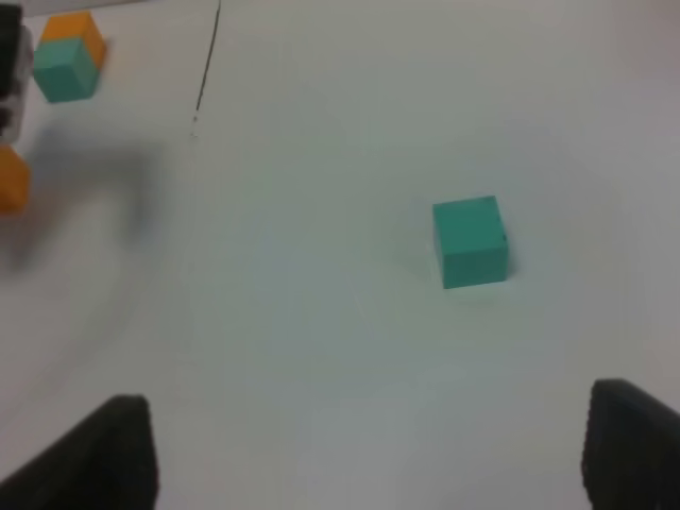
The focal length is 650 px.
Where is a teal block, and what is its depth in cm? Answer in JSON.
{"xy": [65, 69], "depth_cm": 56.7}
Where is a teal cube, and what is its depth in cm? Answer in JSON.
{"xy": [471, 239], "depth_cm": 39.6}
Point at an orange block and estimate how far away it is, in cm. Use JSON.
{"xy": [79, 23], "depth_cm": 60.2}
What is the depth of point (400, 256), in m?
0.44
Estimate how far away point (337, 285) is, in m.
0.43
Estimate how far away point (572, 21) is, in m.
0.58
